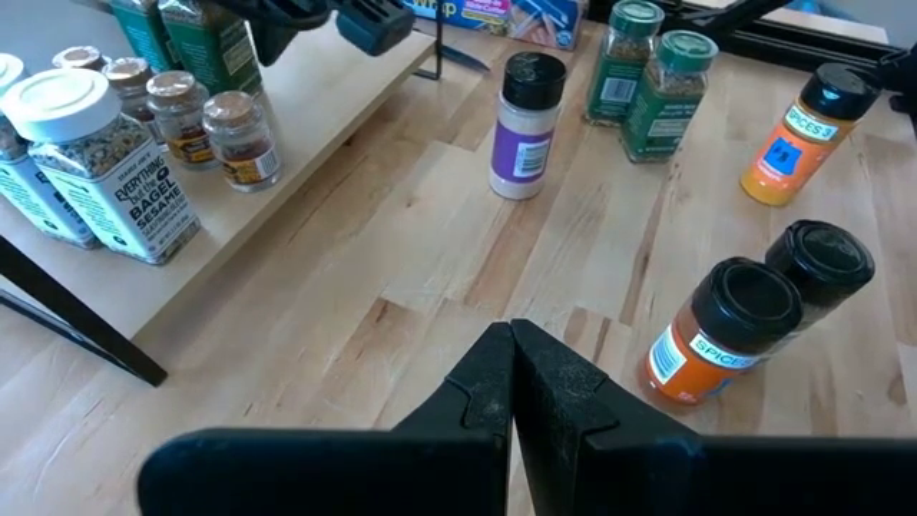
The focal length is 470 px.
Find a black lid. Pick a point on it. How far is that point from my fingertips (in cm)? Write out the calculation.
Where the fingertips would meet: at (504, 343), depth ≈ 11.0 cm
Black lid: at (536, 70), depth ≈ 33.1 cm
Forward = object depth - fingertip depth = 33.1 - 11.0 = 22.1 cm
Right of the fingertips ≈ 4.4 cm
Down from the fingertips ≈ -15.6 cm
Distance = √(forward² + right² + down²) = √(22.1² + 4.4² + (-15.6)²) = 27.4 cm
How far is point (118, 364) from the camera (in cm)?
29.4
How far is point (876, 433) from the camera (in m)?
0.292
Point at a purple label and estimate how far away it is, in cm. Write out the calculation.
Pixel: (520, 151)
Opposite edges: (494, 149), (546, 158)
Size in pixels = √((546 - 494)² + (158 - 149)²) = 53 px
Real size ≈ 4.3 cm
Depth = focal length · real size / size in pixels = 470 · 4.3 / 53 = 38.1 cm
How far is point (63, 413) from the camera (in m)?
0.277
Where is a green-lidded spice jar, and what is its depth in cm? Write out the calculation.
Pixel: (674, 80)
Opposite edges: (639, 84), (695, 111)
Size in pixels = √((695 - 639)² + (111 - 84)²) = 62 px
Real size ≈ 5.2 cm
Depth = focal length · real size / size in pixels = 470 · 5.2 / 62 = 39.4 cm
